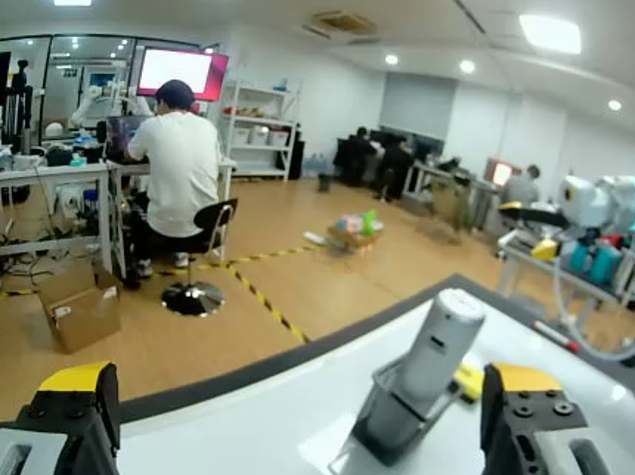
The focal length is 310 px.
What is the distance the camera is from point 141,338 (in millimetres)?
1325

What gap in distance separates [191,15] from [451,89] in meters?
4.43

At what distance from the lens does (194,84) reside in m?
1.85

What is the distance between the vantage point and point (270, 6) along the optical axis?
3.24m

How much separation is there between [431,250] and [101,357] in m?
3.21

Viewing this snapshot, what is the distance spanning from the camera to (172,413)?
10.91 inches

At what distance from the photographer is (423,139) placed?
524.2 centimetres

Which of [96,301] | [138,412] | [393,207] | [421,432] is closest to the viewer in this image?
[421,432]

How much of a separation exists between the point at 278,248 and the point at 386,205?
2646 mm

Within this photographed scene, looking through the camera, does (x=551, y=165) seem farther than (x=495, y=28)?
Yes

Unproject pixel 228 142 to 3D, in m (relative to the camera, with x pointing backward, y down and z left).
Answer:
(-4.299, -1.395, 1.298)

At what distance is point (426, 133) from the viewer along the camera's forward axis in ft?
16.93

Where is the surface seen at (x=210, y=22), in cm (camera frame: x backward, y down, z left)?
(-397.9, -349.0, 169.8)

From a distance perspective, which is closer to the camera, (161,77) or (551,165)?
(161,77)

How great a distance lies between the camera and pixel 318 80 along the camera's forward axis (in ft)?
16.34

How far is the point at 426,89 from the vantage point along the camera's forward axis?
4.98 metres

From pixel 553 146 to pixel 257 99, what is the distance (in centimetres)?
463.9

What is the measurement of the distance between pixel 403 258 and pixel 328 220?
1.06 m

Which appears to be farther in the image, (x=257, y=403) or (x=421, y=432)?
(x=257, y=403)

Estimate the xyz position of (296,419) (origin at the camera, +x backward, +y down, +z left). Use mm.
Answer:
(-315, 209, 23)

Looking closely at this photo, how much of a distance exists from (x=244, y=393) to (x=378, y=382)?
0.548 feet

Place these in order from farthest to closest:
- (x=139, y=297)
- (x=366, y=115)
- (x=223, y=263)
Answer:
(x=366, y=115), (x=223, y=263), (x=139, y=297)

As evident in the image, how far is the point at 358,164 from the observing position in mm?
5688
